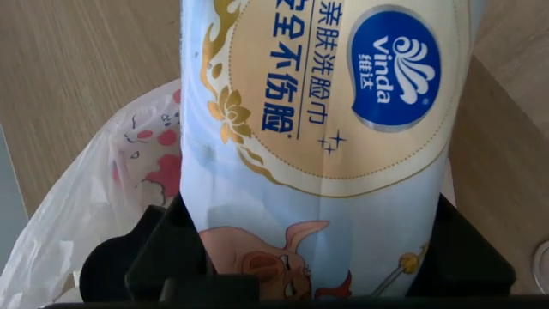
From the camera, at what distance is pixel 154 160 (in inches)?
8.42

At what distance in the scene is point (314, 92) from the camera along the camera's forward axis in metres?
0.064

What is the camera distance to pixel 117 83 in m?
0.279

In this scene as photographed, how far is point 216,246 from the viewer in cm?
7.3

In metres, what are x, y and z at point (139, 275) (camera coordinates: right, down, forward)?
(-0.033, 0.031, 0.070)

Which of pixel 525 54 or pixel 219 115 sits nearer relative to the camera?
pixel 219 115

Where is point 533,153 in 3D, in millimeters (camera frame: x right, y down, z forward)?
(263, 0, 282)

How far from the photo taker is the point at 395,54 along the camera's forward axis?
61 millimetres

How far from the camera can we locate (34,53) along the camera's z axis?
28.9 centimetres

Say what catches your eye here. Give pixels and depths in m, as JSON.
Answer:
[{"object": "bag", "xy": [112, 189], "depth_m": 0.184}, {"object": "pack", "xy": [326, 129], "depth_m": 0.065}]

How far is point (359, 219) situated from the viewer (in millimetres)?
68

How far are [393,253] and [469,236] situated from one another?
0.080 feet

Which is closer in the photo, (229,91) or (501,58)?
(229,91)

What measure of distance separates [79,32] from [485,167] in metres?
0.442

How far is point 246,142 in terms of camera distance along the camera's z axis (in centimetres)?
6.6

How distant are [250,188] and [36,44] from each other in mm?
351

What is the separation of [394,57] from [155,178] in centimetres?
19.3
